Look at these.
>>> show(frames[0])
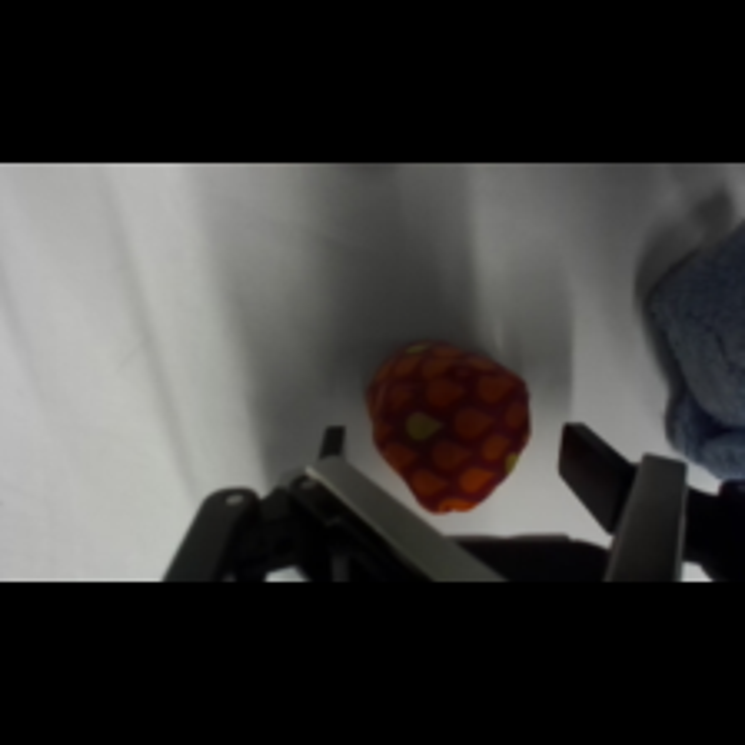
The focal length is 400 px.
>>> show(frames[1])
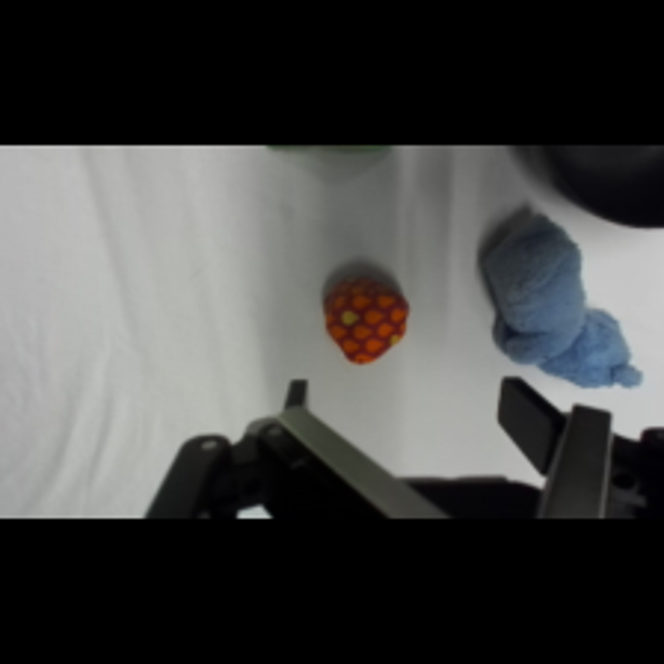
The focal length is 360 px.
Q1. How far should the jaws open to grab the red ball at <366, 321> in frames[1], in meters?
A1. roughly 0.069 m

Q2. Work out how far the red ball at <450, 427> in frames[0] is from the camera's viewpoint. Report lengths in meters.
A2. I'd estimate 0.156 m.

